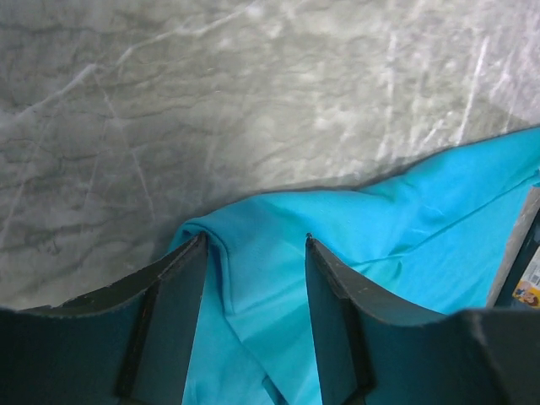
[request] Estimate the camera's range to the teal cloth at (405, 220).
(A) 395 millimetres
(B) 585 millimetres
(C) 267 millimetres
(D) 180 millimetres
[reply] C
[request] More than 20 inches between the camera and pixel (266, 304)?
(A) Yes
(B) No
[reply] B
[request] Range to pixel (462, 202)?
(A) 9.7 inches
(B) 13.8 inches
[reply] B
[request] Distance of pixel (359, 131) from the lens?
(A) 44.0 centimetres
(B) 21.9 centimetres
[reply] B
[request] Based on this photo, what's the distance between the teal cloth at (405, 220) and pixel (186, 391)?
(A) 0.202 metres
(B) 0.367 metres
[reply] A
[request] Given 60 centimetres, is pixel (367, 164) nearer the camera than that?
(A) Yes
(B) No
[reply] A
